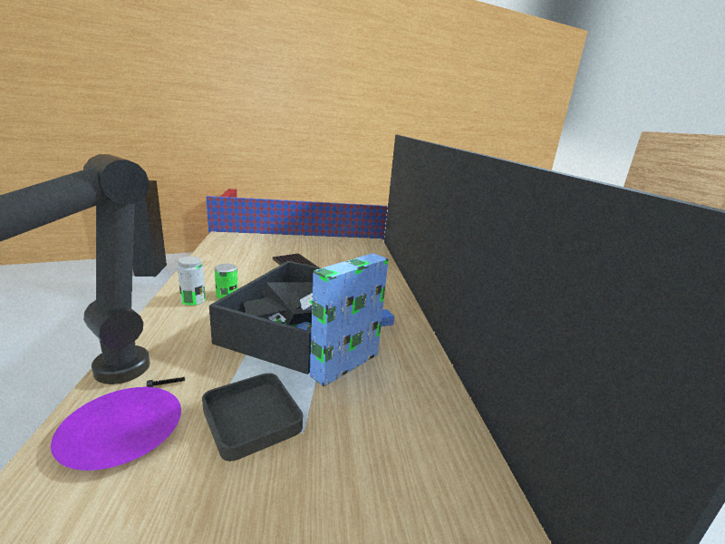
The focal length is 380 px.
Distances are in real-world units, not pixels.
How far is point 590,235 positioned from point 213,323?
2.930 feet

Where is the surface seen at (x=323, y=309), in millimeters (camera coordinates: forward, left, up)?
(853, 89, -85)

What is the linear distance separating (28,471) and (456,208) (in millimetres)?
1098

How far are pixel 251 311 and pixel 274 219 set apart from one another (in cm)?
104.7

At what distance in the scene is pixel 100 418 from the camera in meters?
0.78

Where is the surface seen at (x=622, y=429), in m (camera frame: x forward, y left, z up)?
(0.505, -0.346, -0.210)

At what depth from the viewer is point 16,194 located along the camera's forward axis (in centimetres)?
65.1

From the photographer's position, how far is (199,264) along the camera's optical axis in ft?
4.00

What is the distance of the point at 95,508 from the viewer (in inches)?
23.98

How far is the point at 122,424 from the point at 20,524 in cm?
20.6

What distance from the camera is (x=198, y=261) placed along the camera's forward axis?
1214mm

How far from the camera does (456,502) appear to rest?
0.67 m

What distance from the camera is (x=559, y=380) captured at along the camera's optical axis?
0.63 m

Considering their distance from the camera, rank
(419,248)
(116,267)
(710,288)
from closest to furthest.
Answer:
(710,288)
(116,267)
(419,248)

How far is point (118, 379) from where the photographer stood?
87.1 cm

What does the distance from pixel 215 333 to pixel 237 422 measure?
1.040 feet

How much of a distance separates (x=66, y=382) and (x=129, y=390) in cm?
137.1

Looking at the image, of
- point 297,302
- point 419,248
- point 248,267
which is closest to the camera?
point 297,302

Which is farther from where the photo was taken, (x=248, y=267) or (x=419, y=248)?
(x=248, y=267)

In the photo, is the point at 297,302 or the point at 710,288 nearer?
the point at 710,288

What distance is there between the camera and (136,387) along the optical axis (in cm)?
85.0

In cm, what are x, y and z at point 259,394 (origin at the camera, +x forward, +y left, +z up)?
(87.4, 23.7, -28.3)
